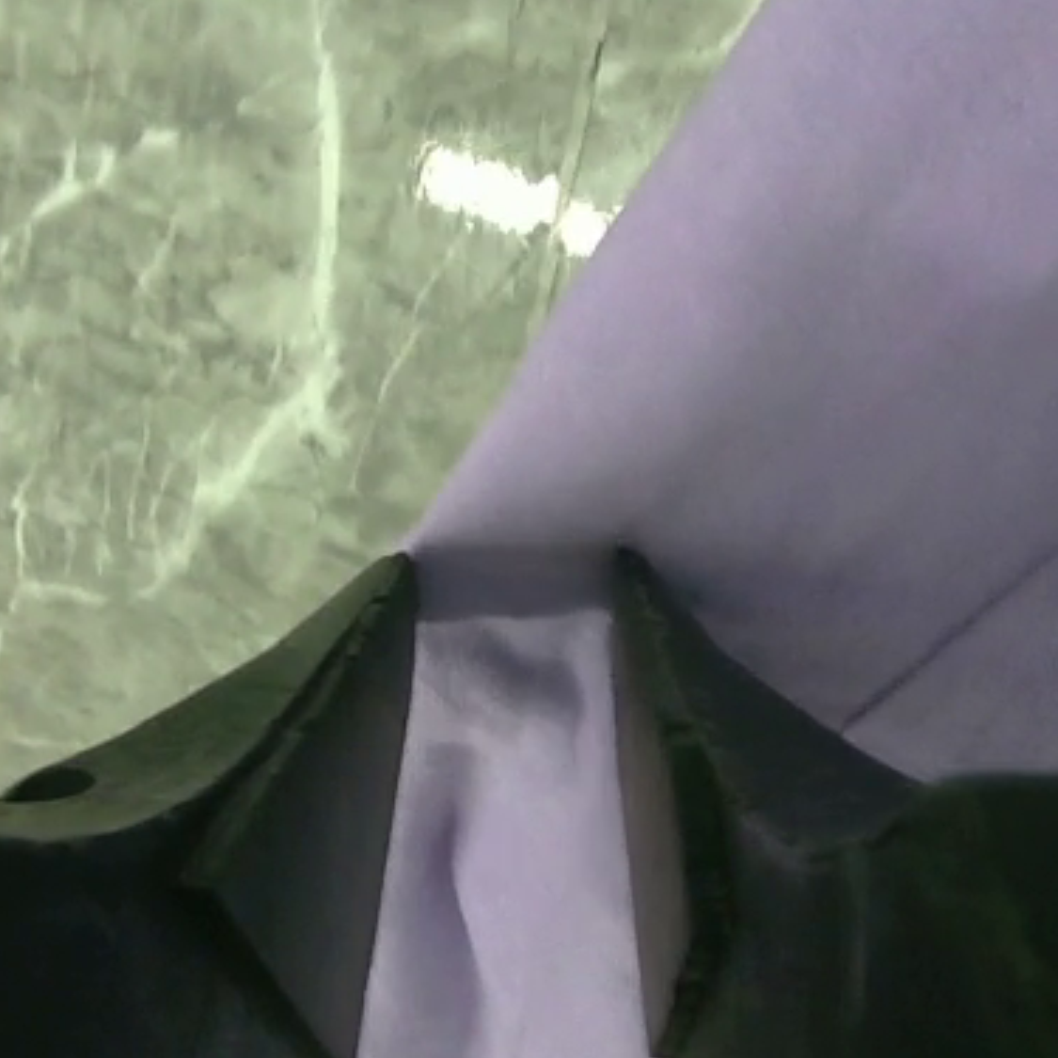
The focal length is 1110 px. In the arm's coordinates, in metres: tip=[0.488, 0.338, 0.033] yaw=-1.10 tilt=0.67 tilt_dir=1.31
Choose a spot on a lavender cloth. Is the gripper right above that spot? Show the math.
Lavender cloth: at (988, 356)
Where the gripper would land: (527, 565)
Error right in the picture ≈ 0.053 m
Error up in the picture ≈ 0.039 m
Picture right, in the arm's axes = (cos(yaw), sin(yaw)) = (cos(-1.10), sin(-1.10)) = (0.454, -0.891)
Picture up, in the arm's axes = (-sin(yaw), cos(yaw)) = (0.891, 0.454)
Move = error right × picture right + error up × picture up = 0.053 × (0.454, -0.891) + 0.039 × (0.891, 0.454) = (0.059, -0.030) m
New position = tip + move = (0.488, 0.338) + (0.059, -0.030) = (0.547, 0.308) m
Length of the move = √(0.059² + (-0.030)²) = 0.066 m
Lined up (within 0.02 m)? 0.066 ≥ 0.02, so no
